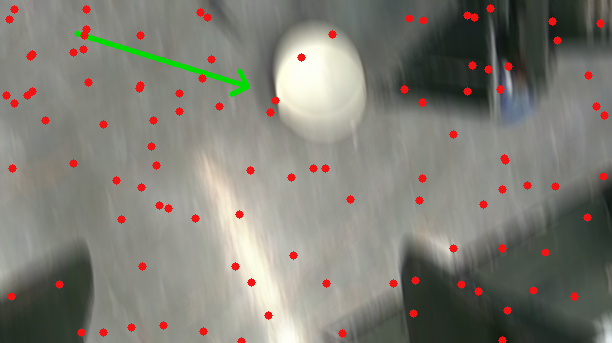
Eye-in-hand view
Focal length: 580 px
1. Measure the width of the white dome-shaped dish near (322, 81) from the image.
6.4 centimetres.
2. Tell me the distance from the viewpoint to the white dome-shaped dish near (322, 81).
39.1 centimetres.
